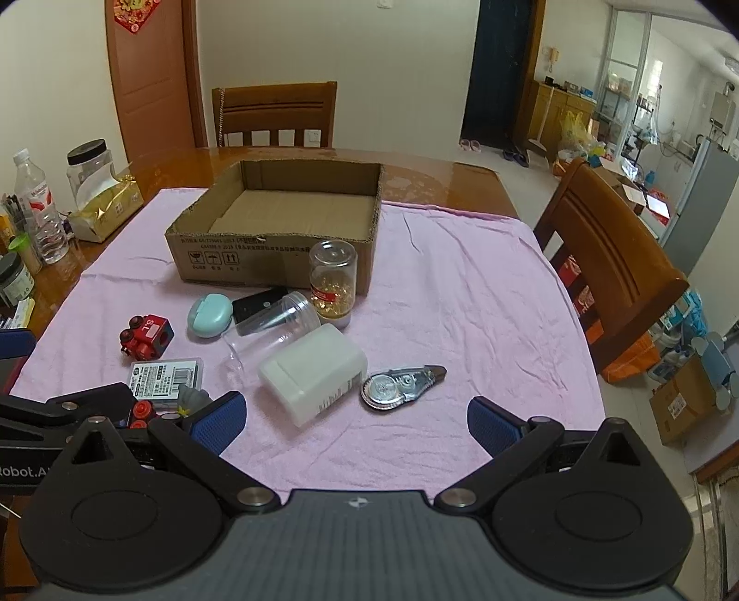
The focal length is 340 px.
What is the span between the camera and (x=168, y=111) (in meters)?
1.657

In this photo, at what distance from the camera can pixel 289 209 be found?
518 mm

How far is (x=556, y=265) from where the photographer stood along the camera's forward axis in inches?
23.94

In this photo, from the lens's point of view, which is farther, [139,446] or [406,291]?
[406,291]

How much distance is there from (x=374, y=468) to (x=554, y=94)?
157.69 inches

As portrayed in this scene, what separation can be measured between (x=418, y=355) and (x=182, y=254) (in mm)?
302

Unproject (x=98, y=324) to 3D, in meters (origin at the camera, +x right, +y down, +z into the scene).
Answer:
(-0.336, 0.009, 0.355)

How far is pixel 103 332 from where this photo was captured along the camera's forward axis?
34.8 cm

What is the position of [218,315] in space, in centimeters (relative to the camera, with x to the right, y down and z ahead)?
(-15.0, -0.3, 35.3)

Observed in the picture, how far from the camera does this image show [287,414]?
0.302 metres

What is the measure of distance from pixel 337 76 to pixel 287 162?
5.760 ft

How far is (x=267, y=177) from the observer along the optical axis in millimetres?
549

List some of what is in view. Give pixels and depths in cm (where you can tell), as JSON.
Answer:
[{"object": "clear tube", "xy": [273, 331]}, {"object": "card pack", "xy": [166, 375], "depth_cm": 30.7}, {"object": "empty cardboard box", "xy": [273, 261], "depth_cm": 37.9}, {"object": "white bottle", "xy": [314, 372], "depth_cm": 28.6}, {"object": "teal case", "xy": [210, 315], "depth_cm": 35.1}, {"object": "pill jar", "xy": [331, 282], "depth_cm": 32.2}]

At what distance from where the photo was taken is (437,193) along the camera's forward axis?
611 mm

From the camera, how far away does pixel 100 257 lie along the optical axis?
1.467 feet

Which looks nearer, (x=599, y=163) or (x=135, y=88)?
(x=135, y=88)

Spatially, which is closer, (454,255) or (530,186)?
(454,255)

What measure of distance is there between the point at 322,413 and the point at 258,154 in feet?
2.157
